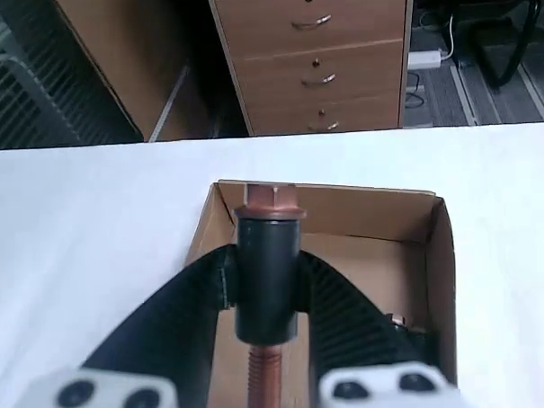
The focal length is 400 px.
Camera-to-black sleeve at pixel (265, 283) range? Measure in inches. 4.7
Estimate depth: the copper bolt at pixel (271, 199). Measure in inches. 4.6
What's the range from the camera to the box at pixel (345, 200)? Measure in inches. 12.9
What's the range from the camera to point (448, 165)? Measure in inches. 15.8
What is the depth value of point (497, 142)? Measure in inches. 16.1
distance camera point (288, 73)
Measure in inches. 48.4
